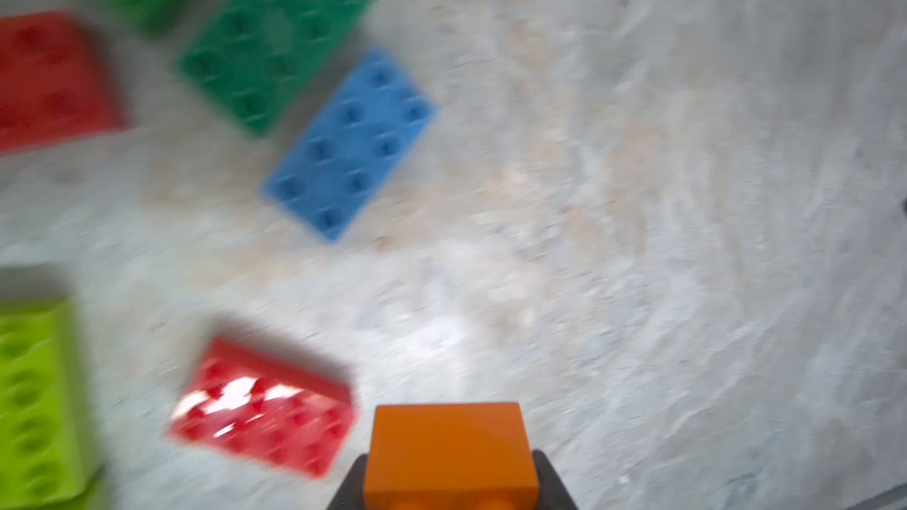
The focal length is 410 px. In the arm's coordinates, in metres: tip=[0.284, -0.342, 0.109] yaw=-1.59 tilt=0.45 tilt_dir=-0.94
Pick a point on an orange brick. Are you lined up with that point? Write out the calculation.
Orange brick: pixel (451, 445)
Where the gripper would land: (452, 465)
Offset right in the picture: about -0.006 m
Offset up in the picture: about 0.017 m
Picture right, in the arm's axes = (cos(yaw), sin(yaw)) = (cos(-1.59), sin(-1.59)) = (-0.019, -1.000)
Picture up, in the arm's axes = (-sin(yaw), cos(yaw)) = (1.000, -0.019)
Move = offset right * picture right + offset up * picture up = -0.006 * (-0.019, -1.000) + 0.017 * (1.000, -0.019) = (0.017, 0.006) m
Target = tip + move = (0.284, -0.342) + (0.017, 0.006) = (0.301, -0.336) m
Length of the move = sqrt(0.017^2 + 0.006^2) = 0.018 m
Lined up (within 0.02 m)? 0.018 < 0.02, so yes
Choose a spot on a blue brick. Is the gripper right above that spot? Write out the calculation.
Blue brick: pixel (350, 144)
Where the gripper would land: (452, 465)
Offset right in the picture: about -0.010 m
Offset up in the picture: about 0.068 m
Picture right, in the arm's axes = (cos(yaw), sin(yaw)) = (cos(-1.59), sin(-1.59)) = (-0.019, -1.000)
Picture up, in the arm's axes = (-sin(yaw), cos(yaw)) = (1.000, -0.019)
Move = offset right * picture right + offset up * picture up = -0.010 * (-0.019, -1.000) + 0.068 * (1.000, -0.019) = (0.068, 0.009) m
Target = tip + move = (0.284, -0.342) + (0.068, 0.009) = (0.352, -0.333) m
Length of the move = sqrt(0.068^2 + 0.009^2) = 0.069 m
Lined up (within 0.02 m)? 0.069 >= 0.02, so no
